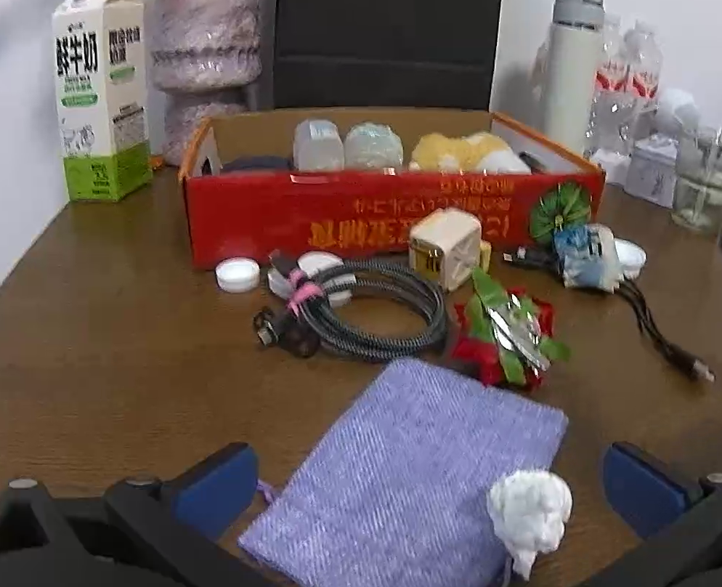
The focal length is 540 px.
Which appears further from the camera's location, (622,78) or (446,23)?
(622,78)

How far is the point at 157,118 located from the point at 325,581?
2.051 feet

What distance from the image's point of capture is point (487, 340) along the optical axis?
26.8 centimetres

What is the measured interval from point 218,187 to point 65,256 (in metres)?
0.17

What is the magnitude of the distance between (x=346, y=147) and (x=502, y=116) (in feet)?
0.61

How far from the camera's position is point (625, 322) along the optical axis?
0.34m

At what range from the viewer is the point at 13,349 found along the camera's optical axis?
0.966 ft

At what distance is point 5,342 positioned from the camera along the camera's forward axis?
0.987ft

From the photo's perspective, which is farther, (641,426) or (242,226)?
(242,226)

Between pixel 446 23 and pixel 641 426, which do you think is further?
pixel 446 23

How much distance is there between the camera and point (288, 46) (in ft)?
1.80

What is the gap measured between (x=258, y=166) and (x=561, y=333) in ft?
1.02

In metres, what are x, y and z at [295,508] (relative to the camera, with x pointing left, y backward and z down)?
(0.027, -0.200, 0.083)

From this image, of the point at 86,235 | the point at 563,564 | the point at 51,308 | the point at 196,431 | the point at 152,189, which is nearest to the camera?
the point at 563,564

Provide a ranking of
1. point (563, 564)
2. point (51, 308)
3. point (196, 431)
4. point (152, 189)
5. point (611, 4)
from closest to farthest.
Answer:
point (563, 564) < point (196, 431) < point (51, 308) < point (152, 189) < point (611, 4)

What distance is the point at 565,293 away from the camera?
0.37 m

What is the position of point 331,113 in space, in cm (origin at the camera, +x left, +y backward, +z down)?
(3.4, -55.4, -19.0)

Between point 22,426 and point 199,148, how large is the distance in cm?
27.5

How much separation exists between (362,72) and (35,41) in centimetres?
45.9

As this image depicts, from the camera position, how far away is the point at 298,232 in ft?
1.23

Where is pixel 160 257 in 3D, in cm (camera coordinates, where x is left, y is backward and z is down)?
(15.5, -40.0, -2.8)

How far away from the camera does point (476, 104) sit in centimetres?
60.2

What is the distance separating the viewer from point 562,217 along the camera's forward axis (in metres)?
0.41
